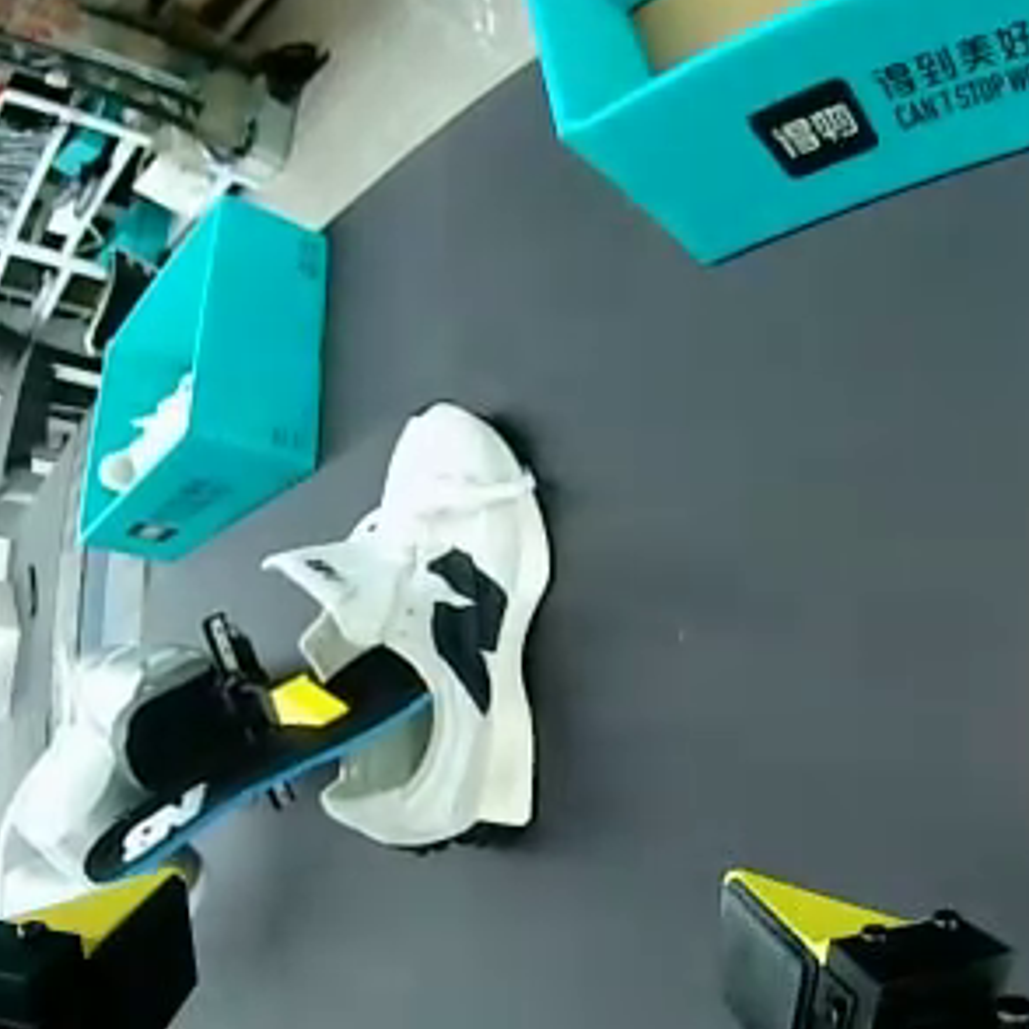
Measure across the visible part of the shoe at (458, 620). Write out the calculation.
Actual size ≈ 15.0 cm
Opposite edges: (306, 656), (542, 601)
Size in pixels = √((542 - 306)² + (656 - 601)²) = 242 px
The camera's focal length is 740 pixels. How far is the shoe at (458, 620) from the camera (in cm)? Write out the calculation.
Depth = focal length × actual size / size in pixels = 740 × 15.0 / 242 = 45.9 cm
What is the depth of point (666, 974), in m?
0.362
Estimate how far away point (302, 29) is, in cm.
317.7
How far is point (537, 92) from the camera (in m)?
0.527
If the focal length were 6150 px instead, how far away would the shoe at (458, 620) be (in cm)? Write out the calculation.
Depth = focal length × actual size / size in pixels = 6150 × 15.0 / 242 = 381.2 cm
